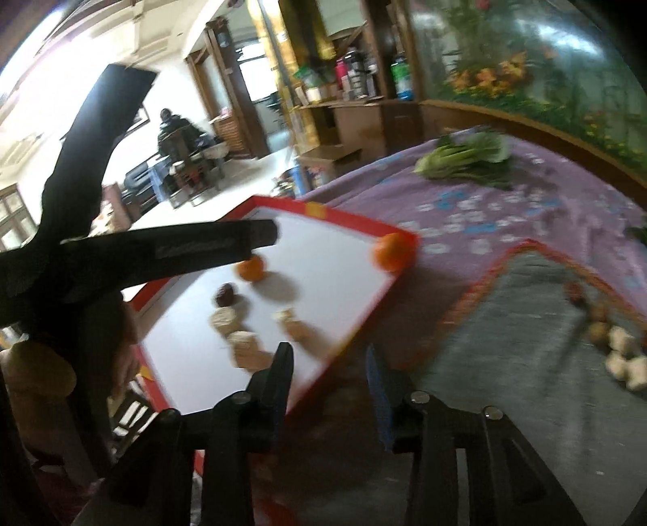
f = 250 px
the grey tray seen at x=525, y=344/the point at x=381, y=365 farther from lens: grey tray seen at x=525, y=344
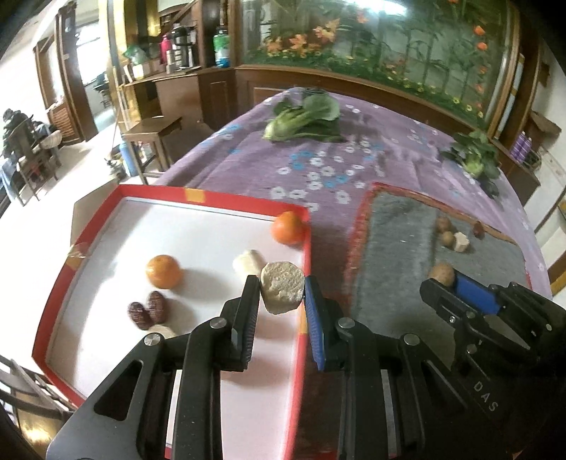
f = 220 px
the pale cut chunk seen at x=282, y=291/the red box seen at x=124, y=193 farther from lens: red box
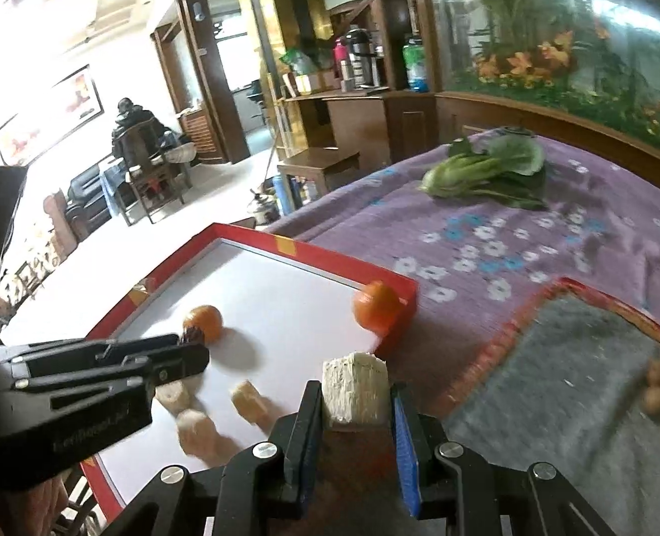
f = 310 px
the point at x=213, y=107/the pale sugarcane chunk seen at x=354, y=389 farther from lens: point at x=213, y=107
